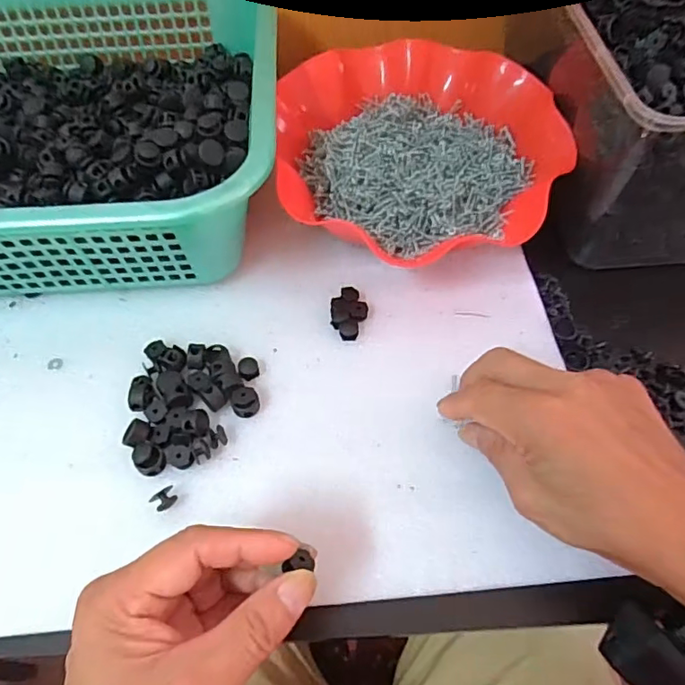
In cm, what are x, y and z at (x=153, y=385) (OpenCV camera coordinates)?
(-12.1, 2.8, 34.8)

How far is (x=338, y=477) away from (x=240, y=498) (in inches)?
2.31

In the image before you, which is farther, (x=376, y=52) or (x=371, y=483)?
(x=376, y=52)

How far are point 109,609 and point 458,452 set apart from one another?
0.20 meters

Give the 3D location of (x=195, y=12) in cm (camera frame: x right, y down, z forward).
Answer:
(-13.0, -29.2, 47.9)

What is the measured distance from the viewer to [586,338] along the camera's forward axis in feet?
1.25

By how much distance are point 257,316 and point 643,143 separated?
0.26m

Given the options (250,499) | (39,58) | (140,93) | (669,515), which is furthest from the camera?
(39,58)

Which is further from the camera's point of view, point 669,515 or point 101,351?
point 101,351

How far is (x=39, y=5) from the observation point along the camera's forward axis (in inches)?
18.59

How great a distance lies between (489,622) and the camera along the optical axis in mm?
294

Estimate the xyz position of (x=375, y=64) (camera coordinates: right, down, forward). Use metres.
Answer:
(0.028, -0.239, 0.465)

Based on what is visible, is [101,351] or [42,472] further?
[101,351]

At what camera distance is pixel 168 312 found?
38.7cm

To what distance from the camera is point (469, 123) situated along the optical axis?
44.7 cm

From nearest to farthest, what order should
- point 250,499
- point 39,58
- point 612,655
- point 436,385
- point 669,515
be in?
point 669,515, point 612,655, point 250,499, point 436,385, point 39,58

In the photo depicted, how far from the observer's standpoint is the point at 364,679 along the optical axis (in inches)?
20.03

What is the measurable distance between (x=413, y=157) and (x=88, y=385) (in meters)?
0.29

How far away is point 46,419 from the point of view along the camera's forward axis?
34.5 cm

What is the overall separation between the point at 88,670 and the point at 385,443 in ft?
0.62

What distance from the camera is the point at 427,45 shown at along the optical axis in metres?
0.46

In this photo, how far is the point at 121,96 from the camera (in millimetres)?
418

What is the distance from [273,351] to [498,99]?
0.28m
